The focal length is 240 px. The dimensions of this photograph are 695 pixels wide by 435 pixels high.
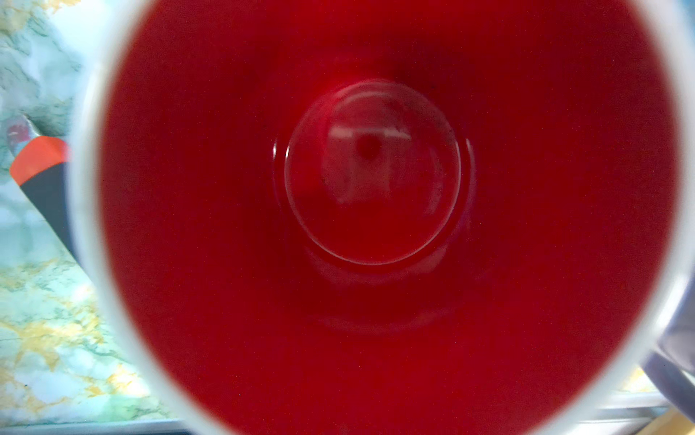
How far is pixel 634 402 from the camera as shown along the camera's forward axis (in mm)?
161

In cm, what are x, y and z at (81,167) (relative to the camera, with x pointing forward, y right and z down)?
(3.6, -4.2, -0.5)

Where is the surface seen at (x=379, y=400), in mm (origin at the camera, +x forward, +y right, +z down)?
(56, 5, 42)

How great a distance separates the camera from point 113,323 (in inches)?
1.47

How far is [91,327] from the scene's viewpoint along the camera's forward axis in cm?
15.7

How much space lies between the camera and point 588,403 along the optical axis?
1.56 inches

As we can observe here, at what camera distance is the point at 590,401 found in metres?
0.04

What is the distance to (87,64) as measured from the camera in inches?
5.47

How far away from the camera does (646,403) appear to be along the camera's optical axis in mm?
161

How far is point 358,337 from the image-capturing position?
7.2cm

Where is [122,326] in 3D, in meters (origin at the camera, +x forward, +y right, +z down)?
(0.037, -0.036, 0.018)

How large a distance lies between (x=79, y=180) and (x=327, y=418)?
2.29 inches

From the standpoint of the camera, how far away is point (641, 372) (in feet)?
0.52

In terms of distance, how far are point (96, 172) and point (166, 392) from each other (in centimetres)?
3.4
